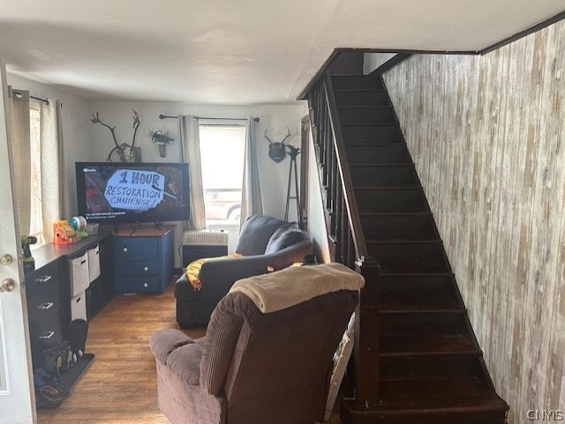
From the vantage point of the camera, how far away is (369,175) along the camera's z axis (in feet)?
11.5

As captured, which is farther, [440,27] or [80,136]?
[80,136]

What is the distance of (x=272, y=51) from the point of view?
248 centimetres

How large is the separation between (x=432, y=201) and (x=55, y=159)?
335 cm

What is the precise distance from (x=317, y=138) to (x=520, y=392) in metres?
2.36

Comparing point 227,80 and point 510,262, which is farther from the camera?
point 227,80

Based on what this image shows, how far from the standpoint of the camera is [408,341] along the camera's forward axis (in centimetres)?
268

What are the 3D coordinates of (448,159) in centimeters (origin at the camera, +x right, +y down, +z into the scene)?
(115, -37, 289)

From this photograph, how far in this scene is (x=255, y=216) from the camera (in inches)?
197

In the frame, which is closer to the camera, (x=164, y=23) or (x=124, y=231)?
(x=164, y=23)

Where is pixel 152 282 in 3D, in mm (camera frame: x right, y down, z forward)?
(-1469, 797, 4727)

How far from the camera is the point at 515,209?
7.20 feet

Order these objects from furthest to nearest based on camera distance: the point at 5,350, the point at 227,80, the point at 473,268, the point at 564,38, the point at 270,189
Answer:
1. the point at 270,189
2. the point at 227,80
3. the point at 473,268
4. the point at 5,350
5. the point at 564,38

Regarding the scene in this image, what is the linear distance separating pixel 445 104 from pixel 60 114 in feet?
11.3

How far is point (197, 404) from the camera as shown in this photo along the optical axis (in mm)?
1982

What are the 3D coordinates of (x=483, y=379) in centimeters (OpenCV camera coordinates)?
(121, 101, 252)

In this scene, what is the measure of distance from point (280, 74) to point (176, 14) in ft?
4.86

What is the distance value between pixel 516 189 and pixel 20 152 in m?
3.45

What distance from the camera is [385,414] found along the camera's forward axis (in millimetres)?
2277

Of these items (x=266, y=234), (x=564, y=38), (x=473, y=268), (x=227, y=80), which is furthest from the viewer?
(x=266, y=234)

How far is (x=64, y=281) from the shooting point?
3.33 meters

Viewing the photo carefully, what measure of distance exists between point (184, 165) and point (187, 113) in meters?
0.77

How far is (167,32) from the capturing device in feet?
6.89
